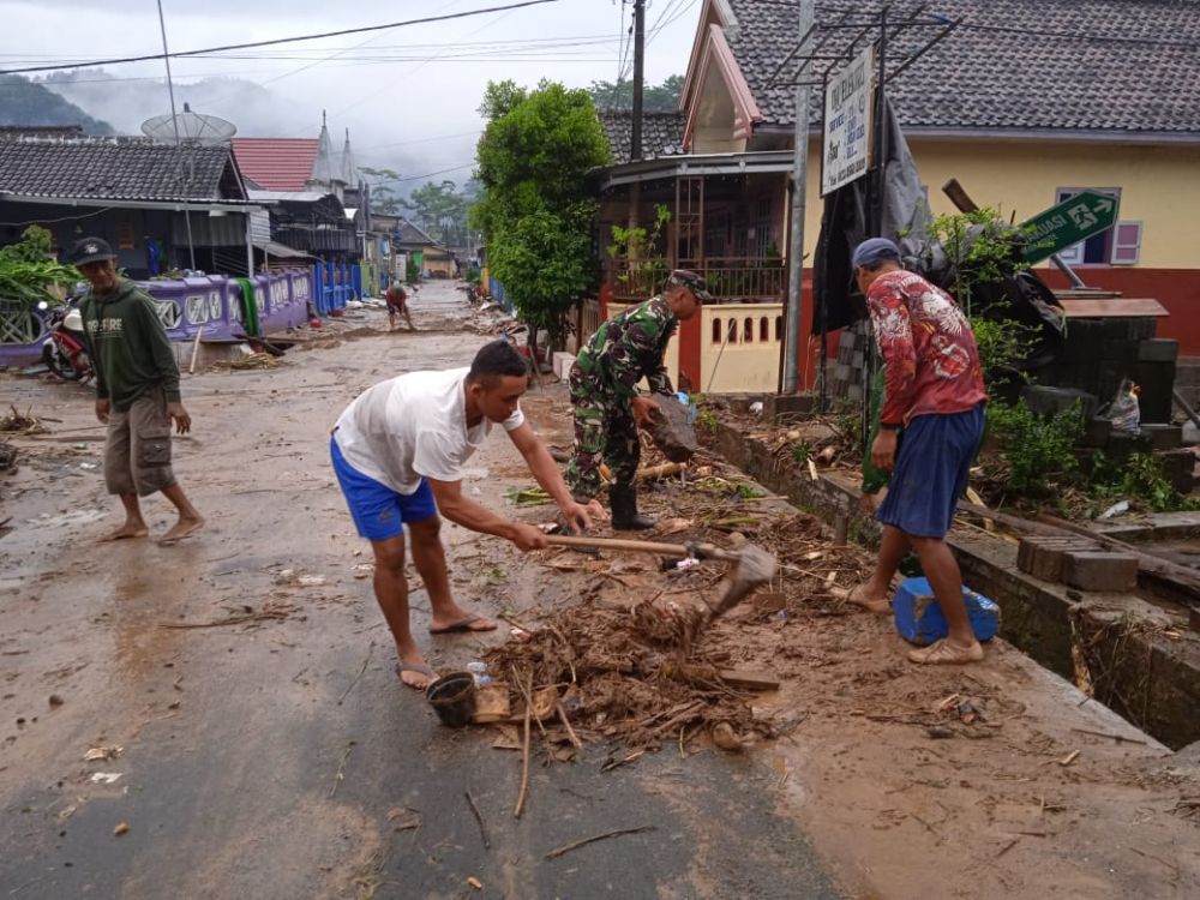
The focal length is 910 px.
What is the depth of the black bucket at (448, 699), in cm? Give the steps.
Endpoints: (452, 671), (452, 727)
True size ~ 21.8 cm
Size in the image = 727 - 671 = 56 px
Distance = focal length * true size / size in the image = 910 * 21.8 / 56 = 354.2 cm
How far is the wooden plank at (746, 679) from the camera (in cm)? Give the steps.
Endpoints: (720, 678), (780, 683)
True size ~ 25.4 cm
Size in the image = sqrt((780 - 720)**2 + (683 - 678)**2) = 60 px
Distance = focal length * true size / size in the image = 910 * 25.4 / 60 = 385.2 cm
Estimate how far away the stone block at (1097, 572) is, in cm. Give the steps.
Endpoints: (1064, 570), (1138, 573)
True size ~ 36.7 cm
Size in the image = sqrt((1138 - 1064)**2 + (573 - 570)**2) = 74 px
Distance = focal length * true size / size in the image = 910 * 36.7 / 74 = 451.3 cm
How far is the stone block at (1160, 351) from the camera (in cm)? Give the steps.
Endpoints: (1138, 349), (1178, 351)
True size ~ 30.0 cm
Size in the image = sqrt((1178 - 1138)**2 + (351 - 349)**2) = 40 px
Distance = focal length * true size / size in the image = 910 * 30.0 / 40 = 682.5 cm
